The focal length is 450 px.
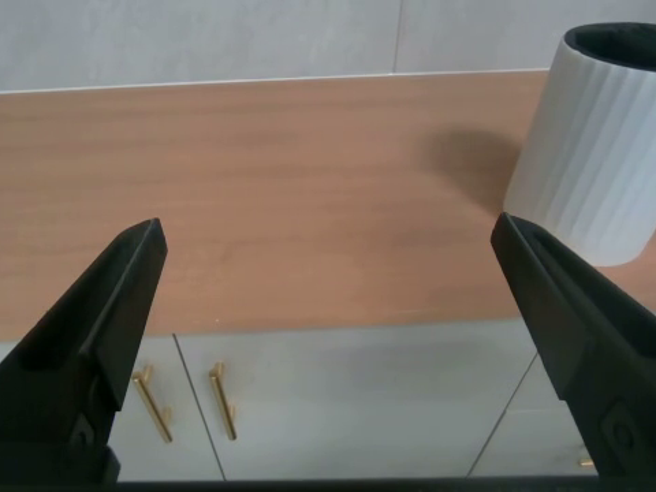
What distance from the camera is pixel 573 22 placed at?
2.796 feet

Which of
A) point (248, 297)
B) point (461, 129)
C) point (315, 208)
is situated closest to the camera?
point (248, 297)

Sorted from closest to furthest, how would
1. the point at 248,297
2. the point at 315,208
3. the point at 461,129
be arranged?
the point at 248,297
the point at 315,208
the point at 461,129

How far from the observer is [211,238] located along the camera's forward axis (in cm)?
50.3

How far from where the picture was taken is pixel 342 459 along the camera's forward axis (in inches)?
28.40

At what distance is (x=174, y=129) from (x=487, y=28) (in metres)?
0.606

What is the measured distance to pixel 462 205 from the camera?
564mm

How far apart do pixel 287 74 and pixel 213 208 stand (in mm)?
434

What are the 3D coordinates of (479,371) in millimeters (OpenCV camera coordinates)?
(179, 150, 538)

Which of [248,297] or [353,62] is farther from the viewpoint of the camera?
[353,62]

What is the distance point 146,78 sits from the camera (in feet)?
2.726

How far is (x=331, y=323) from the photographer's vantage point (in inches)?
16.56

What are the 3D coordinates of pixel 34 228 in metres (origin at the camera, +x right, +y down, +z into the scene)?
(-0.354, -0.021, 0.507)

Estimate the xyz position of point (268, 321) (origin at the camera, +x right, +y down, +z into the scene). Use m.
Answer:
(-0.057, 0.072, 0.417)

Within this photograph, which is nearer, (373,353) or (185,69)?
(373,353)

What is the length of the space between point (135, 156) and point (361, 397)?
464mm

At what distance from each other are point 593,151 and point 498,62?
560mm

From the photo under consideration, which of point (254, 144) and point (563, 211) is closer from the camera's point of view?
point (563, 211)

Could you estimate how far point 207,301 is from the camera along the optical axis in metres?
0.432

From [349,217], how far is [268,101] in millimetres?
360

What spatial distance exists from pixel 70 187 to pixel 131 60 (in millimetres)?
358

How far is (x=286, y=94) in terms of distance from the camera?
2.676 feet

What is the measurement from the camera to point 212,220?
0.527 metres
